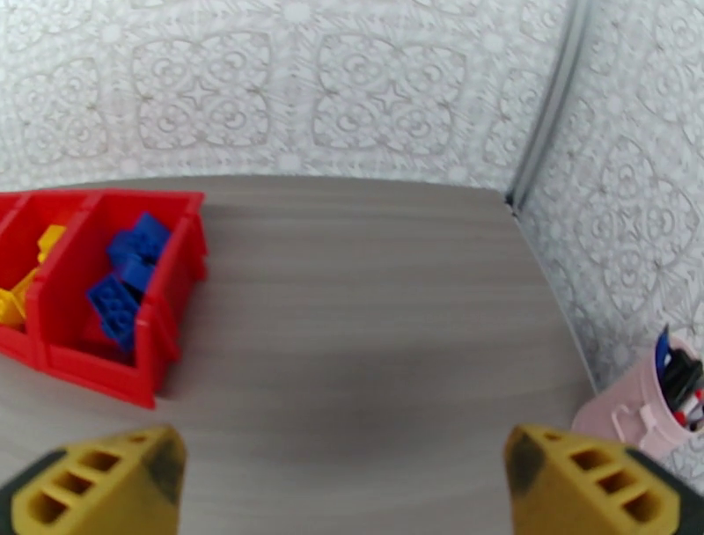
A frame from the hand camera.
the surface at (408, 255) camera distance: 39.0 centimeters
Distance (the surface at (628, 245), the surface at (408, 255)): 26.3 centimeters
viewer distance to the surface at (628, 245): 31.9 centimeters
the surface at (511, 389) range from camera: 28.9 centimeters
